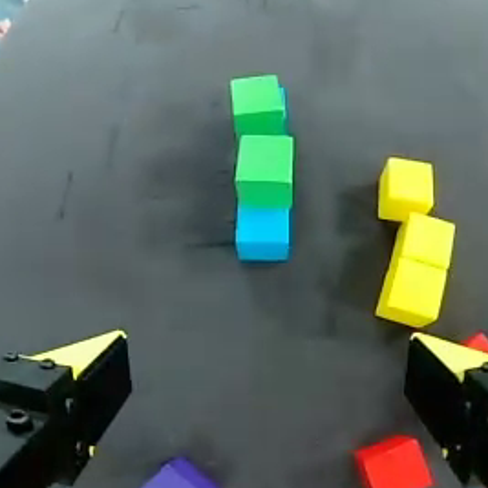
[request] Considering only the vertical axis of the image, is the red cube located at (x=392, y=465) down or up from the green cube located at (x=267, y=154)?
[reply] down
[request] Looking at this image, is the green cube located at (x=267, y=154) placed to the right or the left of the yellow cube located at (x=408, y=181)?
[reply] left
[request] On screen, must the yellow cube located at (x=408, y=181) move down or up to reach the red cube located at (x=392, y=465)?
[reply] down
